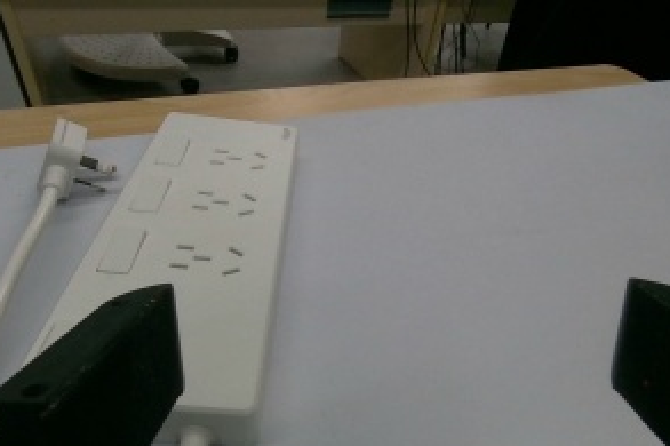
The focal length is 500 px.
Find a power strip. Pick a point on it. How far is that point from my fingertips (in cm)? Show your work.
Where the fingertips would meet: at (387, 307), depth ~ 11.4 cm
Power strip: at (193, 245), depth ~ 23.5 cm
Ahead = object depth - fingertip depth = 23.5 - 11.4 = 12.1 cm
Right of the fingertips ~ -8.2 cm
Down from the fingertips ~ -2.1 cm
Straight-line distance = sqrt(ahead**2 + right**2 + down**2) = sqrt(12.1**2 + (-8.2)**2 + (-2.1)**2) = 14.8 cm
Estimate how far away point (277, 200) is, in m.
0.27
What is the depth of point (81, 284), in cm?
20.9
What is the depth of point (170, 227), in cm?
24.2
